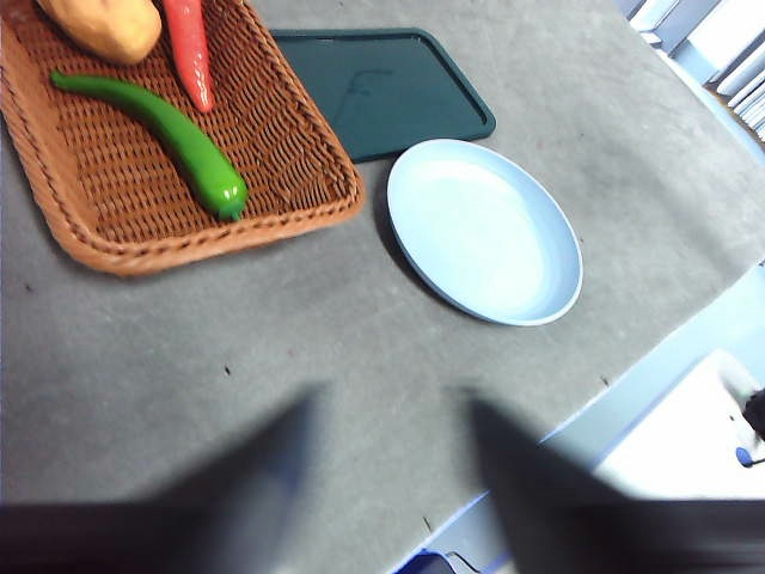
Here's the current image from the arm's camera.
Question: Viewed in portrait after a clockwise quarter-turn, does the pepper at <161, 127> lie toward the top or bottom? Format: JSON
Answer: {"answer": "top"}

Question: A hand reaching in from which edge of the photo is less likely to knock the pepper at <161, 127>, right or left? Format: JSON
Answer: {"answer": "right"}

